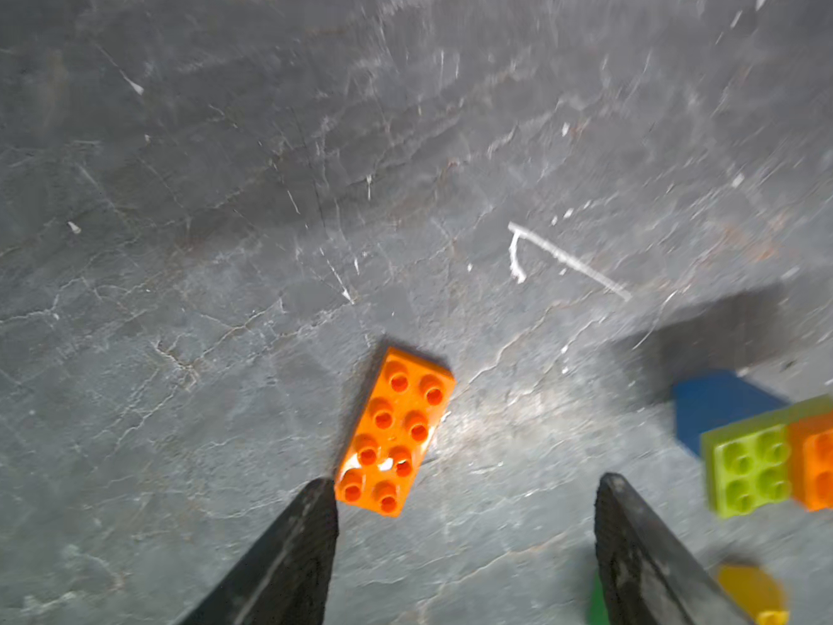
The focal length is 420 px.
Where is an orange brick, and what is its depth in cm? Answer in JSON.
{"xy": [413, 386], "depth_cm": 17.7}
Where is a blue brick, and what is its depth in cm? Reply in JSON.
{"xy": [716, 399], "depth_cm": 20.2}
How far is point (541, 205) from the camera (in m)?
0.187
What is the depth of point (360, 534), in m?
0.192
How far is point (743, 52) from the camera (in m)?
0.197
